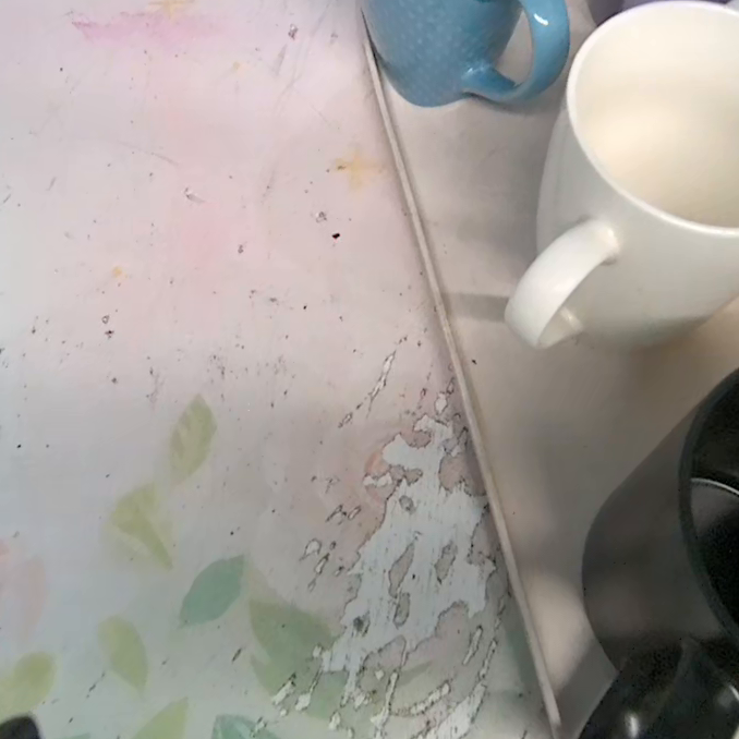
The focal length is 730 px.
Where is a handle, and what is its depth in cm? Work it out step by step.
Pixel: (585, 249)
Endpoints: (529, 345), (592, 218)
Apparent size = √((592 - 529)² + (345 - 218)²) = 142 px
True size ≈ 3.9 cm
Depth = focal length · true size / apparent size = 730 · 3.9 / 142 = 20.0 cm
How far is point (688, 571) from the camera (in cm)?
16.7
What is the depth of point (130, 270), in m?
0.308
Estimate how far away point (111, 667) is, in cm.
24.5
